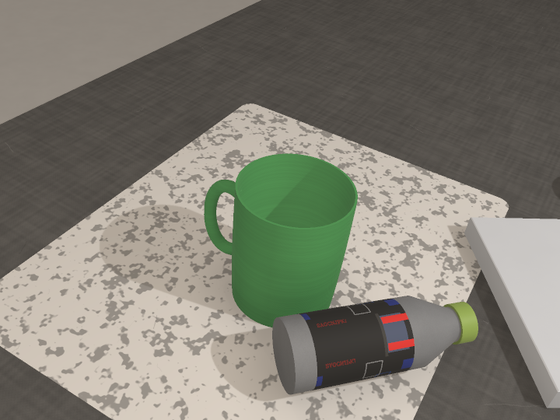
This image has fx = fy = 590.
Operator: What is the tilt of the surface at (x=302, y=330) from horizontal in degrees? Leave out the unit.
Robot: 3
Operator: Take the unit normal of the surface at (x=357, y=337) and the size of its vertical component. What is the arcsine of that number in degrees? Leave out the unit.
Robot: 61
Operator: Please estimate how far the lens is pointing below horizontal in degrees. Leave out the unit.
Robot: 39
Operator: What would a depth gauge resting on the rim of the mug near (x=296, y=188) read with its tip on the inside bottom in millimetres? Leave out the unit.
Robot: 99
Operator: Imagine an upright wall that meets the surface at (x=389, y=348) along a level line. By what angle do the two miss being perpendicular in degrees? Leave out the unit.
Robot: 53
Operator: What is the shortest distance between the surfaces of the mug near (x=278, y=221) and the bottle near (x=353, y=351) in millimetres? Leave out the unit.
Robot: 13
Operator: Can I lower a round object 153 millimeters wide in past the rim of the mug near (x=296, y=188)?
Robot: no
